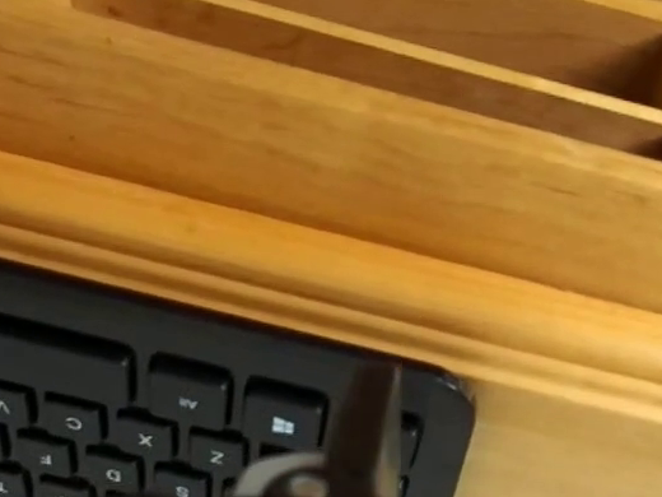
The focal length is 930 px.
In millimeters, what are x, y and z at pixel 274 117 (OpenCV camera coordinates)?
(-15, -35, 262)

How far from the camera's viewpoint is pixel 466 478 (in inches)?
10.65

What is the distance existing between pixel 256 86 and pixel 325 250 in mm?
50

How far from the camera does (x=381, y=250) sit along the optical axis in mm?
251

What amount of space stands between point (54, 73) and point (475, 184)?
118 mm

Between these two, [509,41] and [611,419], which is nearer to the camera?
[611,419]

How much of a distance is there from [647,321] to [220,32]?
0.232 meters

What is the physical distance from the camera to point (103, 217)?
0.246 meters

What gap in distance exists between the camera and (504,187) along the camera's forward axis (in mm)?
257

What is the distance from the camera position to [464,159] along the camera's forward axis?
0.841 feet

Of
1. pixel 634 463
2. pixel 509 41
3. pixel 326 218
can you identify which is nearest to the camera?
pixel 634 463

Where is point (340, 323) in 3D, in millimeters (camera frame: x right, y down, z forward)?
(3, 19, 241)

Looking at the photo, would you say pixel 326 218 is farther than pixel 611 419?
Yes

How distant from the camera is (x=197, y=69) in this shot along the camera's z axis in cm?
26.1

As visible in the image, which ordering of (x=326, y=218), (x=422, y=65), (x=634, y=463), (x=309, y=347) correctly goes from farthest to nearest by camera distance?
1. (x=422, y=65)
2. (x=326, y=218)
3. (x=634, y=463)
4. (x=309, y=347)

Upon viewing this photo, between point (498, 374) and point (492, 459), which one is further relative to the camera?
point (492, 459)

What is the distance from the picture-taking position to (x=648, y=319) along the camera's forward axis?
24.4cm

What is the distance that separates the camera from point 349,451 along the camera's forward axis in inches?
4.98

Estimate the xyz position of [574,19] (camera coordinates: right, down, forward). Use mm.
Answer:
(117, -110, 444)

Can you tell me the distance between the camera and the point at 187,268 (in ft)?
0.806

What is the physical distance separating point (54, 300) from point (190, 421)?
0.144 ft

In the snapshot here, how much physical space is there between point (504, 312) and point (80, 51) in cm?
13.3

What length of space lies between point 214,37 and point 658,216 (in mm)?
218
